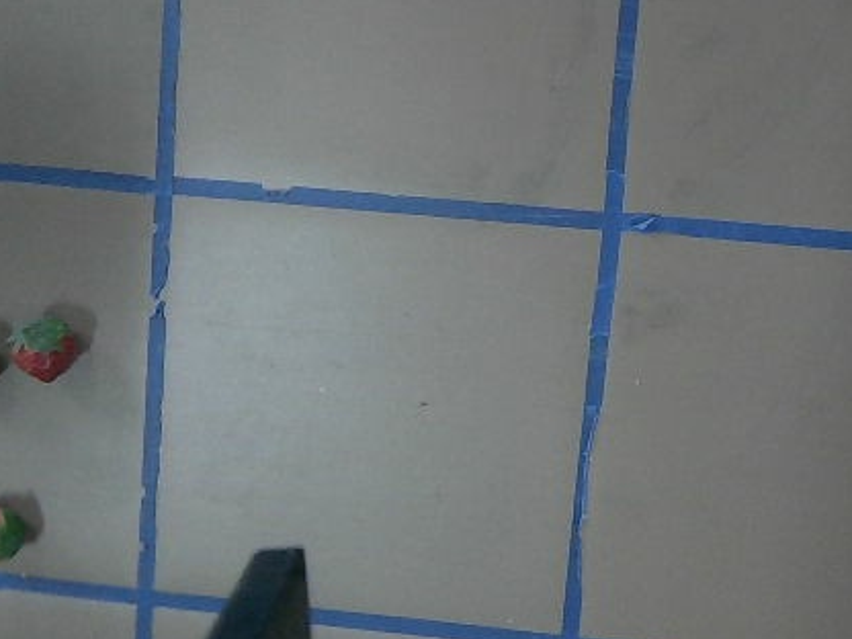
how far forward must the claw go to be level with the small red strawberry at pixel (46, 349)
34.0 cm
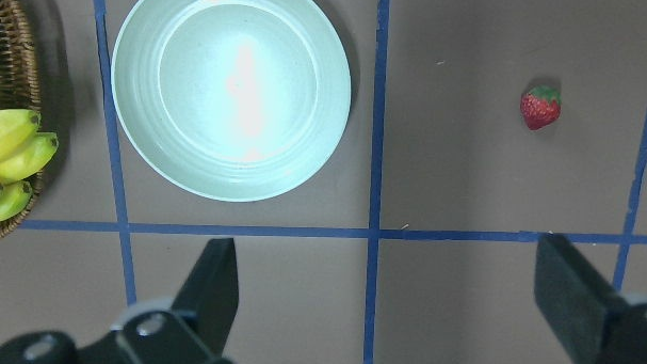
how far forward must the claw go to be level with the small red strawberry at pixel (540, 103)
26.3 cm
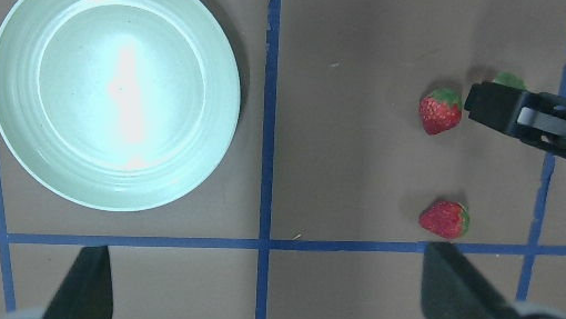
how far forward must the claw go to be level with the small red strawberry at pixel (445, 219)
26.6 cm
